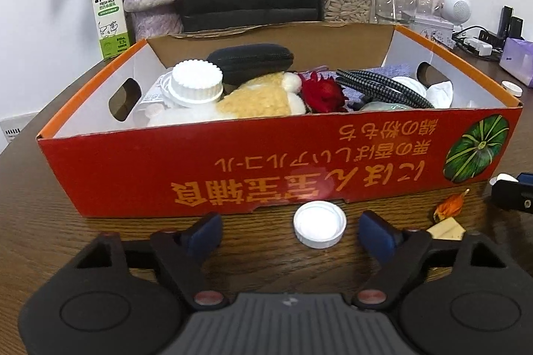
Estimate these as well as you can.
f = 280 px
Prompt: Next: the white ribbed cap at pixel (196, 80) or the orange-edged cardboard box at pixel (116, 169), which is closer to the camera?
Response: That would be the orange-edged cardboard box.

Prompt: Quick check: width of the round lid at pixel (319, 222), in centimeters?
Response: Probably around 3.1 centimeters.

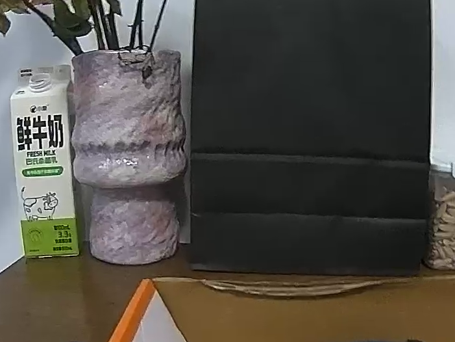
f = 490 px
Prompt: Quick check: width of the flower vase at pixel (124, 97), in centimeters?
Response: Probably around 13.0 centimeters.

